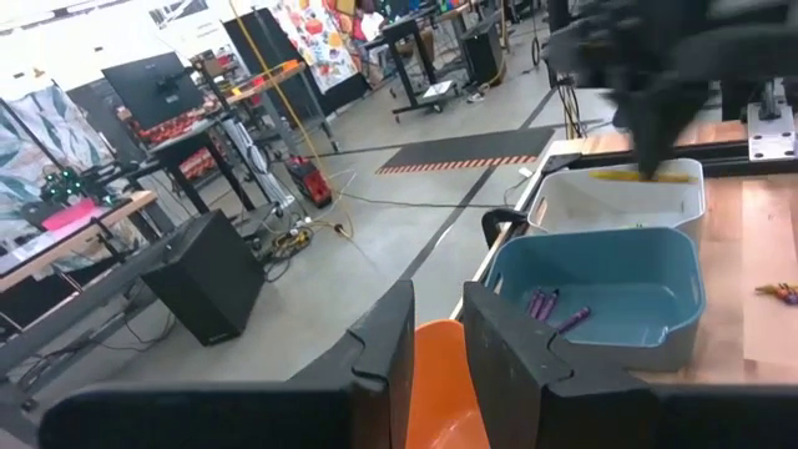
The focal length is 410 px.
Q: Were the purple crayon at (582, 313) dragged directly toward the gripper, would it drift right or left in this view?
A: left
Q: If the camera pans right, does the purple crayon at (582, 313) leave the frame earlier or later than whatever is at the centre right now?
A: later
